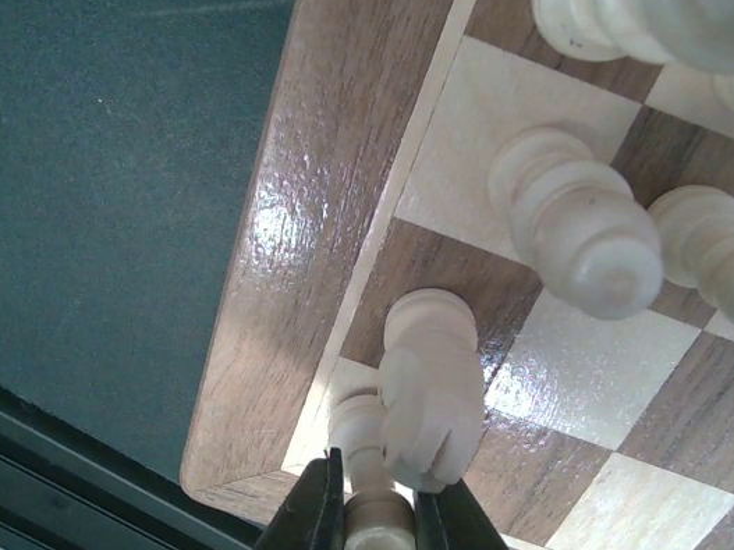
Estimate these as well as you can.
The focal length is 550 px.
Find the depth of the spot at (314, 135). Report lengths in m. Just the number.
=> 0.092
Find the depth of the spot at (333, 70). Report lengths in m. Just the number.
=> 0.087
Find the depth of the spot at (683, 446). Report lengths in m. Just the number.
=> 0.108
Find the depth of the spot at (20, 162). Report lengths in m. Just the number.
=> 0.124
